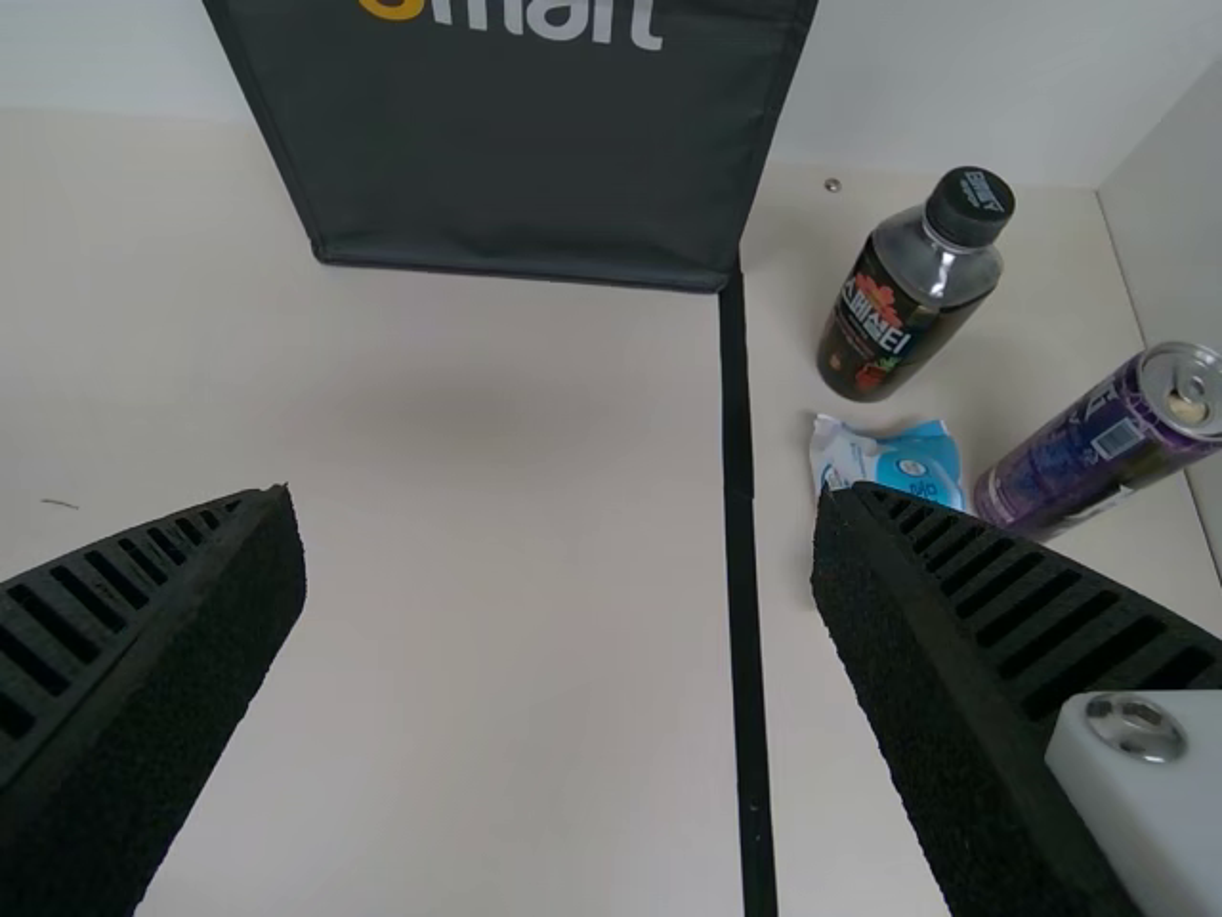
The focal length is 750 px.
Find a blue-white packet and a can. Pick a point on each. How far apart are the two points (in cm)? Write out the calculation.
Blue-white packet: at (913, 459), depth ≈ 43.1 cm
Can: at (1148, 421), depth ≈ 35.2 cm
Gap across the image ≈ 8.3 cm
Depth gap = 43.1 − 35.2 = 7.9 cm
Total distance = √(gap across the image² + depth gap²) = √(8.3² + 7.9²) = 11.5 cm
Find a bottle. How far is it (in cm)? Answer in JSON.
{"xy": [927, 268], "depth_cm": 40.1}
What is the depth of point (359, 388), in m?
0.481
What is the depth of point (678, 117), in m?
0.411
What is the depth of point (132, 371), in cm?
47.4
